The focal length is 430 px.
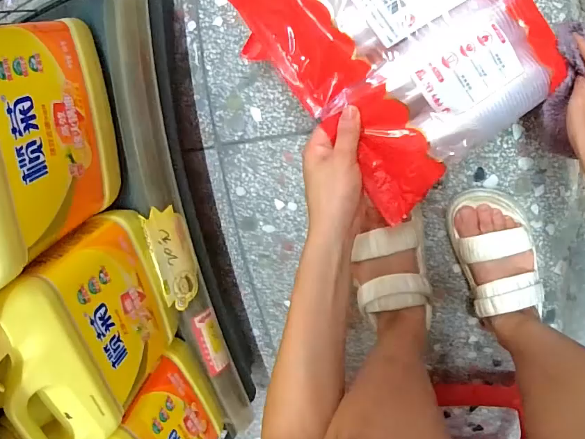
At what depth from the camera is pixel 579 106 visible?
31.3 centimetres

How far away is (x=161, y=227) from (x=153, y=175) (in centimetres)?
5.9

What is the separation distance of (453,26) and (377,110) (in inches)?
4.17

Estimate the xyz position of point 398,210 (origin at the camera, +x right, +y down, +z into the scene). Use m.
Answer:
(0.104, -0.009, 0.412)

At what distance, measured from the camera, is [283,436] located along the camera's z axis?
0.34 metres

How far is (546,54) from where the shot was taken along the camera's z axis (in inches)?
13.31

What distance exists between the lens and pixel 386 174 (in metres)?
0.40

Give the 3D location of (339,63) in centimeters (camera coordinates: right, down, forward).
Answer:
(3.7, -13.9, 36.6)

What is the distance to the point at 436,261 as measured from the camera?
0.58m

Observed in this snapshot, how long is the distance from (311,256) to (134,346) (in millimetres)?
220

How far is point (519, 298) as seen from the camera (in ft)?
1.56

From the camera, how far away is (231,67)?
0.55 m

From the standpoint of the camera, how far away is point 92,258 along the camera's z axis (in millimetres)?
389

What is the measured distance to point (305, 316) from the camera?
374 mm

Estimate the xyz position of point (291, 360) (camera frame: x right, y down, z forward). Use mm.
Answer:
(-5, 125, 372)
